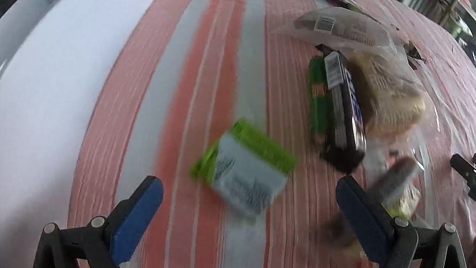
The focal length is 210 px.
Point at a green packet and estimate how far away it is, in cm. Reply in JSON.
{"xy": [245, 176], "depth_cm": 13.7}
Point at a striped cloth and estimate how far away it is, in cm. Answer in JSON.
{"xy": [212, 56], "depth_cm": 20.9}
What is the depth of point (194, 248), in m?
0.116
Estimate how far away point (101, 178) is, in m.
0.130
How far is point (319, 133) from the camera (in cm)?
15.0
